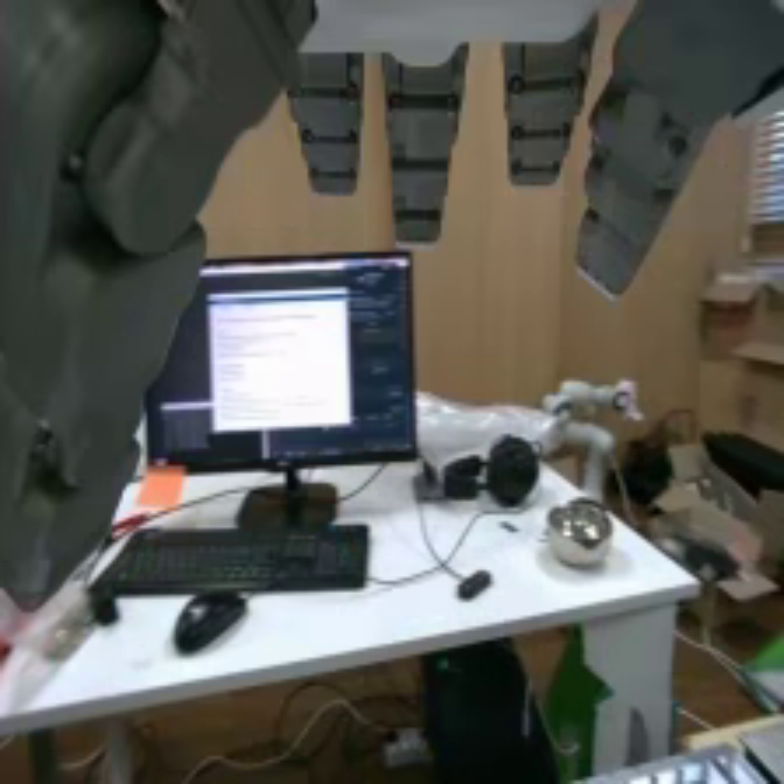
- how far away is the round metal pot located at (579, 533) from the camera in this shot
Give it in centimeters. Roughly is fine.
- Its depth is about 81 centimeters.
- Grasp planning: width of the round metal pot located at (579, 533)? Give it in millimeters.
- Close to 105 millimeters.
